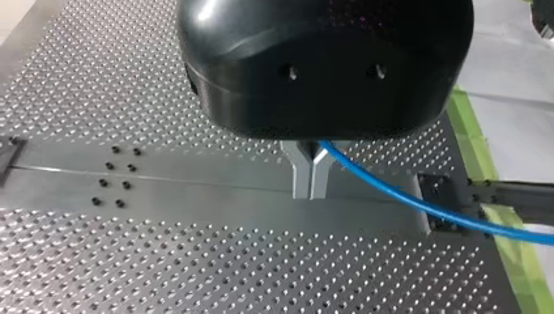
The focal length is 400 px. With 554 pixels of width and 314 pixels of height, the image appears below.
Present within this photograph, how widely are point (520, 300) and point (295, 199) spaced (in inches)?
12.17

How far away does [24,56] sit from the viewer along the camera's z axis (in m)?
0.679

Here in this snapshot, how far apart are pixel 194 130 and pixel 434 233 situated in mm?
383

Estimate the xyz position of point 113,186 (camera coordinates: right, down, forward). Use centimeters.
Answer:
(-22.8, 2.3, 53.8)

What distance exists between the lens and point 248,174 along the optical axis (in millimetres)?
574

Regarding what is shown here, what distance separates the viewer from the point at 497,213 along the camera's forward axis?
0.574 m

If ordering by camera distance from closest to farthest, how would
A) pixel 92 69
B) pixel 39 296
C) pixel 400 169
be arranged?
pixel 39 296
pixel 400 169
pixel 92 69

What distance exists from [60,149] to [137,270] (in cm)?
22.7

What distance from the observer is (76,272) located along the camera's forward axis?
461 millimetres

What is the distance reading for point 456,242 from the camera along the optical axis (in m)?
0.543

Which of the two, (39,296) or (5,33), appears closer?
(39,296)

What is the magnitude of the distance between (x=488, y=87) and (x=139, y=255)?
2.266 ft

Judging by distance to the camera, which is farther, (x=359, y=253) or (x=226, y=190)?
(x=226, y=190)

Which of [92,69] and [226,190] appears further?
[92,69]

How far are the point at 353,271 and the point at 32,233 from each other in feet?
1.305

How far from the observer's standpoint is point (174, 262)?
0.483 meters

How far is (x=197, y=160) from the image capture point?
0.581 m

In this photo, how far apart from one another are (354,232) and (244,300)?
172 millimetres

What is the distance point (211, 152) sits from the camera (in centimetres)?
59.2

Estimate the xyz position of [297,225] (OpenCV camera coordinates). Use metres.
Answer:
(0.021, 0.075, 0.530)

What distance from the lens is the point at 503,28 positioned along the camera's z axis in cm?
93.5

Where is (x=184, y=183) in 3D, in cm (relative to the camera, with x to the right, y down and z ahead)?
(-13.4, 2.0, 55.3)

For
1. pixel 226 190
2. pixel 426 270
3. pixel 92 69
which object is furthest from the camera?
pixel 92 69
